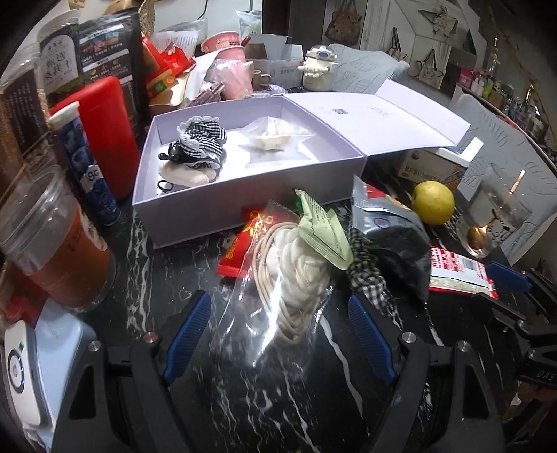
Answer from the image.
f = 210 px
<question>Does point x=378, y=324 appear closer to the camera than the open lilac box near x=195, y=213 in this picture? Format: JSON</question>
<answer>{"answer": true}</answer>
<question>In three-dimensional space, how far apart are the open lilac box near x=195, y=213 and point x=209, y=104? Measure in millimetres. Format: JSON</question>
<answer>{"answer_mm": 225}</answer>
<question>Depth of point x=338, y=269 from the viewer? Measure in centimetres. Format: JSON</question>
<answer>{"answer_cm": 17.8}</answer>
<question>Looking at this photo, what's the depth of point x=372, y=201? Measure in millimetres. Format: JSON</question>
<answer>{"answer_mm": 145}</answer>
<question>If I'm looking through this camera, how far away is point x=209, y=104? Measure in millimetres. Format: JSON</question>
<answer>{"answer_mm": 282}</answer>
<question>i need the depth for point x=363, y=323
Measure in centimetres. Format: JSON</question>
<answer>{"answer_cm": 9.2}</answer>
